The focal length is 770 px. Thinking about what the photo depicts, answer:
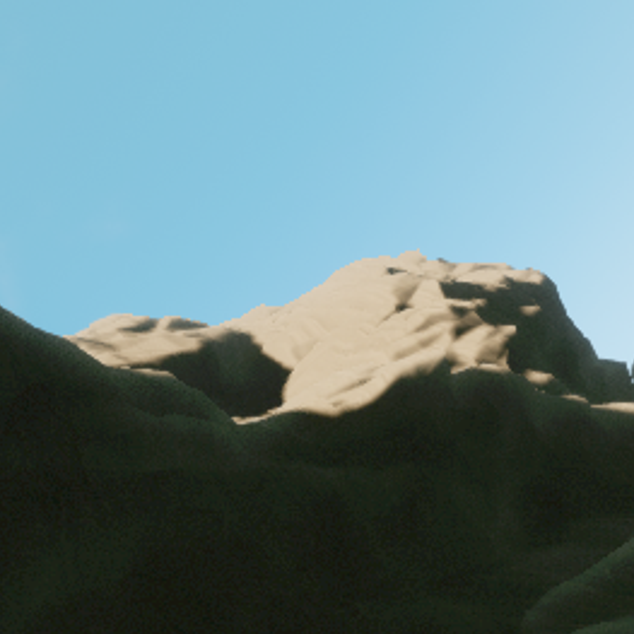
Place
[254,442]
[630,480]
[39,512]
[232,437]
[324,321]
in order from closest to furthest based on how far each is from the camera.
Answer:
[39,512] < [232,437] < [254,442] < [630,480] < [324,321]

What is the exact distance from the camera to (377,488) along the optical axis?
95.8 ft

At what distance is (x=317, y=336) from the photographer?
58.4 meters

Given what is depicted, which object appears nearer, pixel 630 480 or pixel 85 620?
pixel 85 620

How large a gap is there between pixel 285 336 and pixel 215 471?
3391 centimetres

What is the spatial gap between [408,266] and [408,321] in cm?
2139

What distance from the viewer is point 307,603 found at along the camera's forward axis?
76.1 ft

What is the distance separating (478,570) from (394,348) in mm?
21878

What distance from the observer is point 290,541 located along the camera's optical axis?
2603cm

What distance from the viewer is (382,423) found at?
35495 mm

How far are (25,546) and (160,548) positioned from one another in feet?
16.1

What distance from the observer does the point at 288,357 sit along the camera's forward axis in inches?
2325

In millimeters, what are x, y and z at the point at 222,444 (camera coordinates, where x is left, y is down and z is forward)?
(3409, 4436, 26570)

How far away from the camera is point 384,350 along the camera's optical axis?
49931 millimetres

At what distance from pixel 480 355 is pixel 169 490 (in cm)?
2815

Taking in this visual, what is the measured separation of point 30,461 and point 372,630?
433 inches

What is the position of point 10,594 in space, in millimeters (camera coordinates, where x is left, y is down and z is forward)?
(7607, 6923, 17863)

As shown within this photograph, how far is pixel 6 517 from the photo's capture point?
60.1 ft

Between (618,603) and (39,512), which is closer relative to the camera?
(39,512)

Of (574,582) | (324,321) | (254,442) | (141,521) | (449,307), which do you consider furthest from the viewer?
(324,321)

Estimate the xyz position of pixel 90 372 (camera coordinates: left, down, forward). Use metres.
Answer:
(8.00, 1.95, 25.94)

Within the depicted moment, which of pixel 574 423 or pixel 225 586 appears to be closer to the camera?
pixel 225 586

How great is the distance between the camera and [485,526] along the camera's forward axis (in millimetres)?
33151
